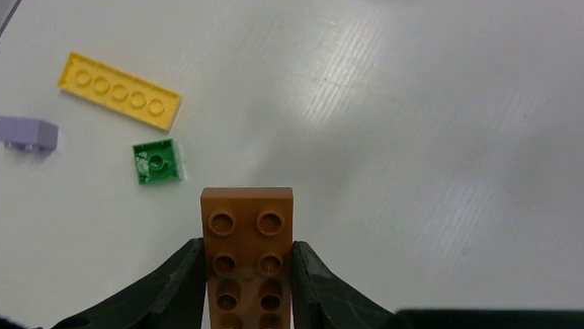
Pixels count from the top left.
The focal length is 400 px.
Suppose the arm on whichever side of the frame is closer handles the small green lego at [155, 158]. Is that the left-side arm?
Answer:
yes
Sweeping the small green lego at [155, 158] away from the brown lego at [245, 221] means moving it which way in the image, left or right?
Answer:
left
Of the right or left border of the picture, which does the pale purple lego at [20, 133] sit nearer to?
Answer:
left
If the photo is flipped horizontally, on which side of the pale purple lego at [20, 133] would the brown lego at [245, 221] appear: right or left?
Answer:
left
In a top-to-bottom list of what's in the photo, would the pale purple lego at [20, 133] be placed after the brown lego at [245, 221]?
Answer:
no
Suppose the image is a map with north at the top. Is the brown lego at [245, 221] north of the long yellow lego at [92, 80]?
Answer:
no
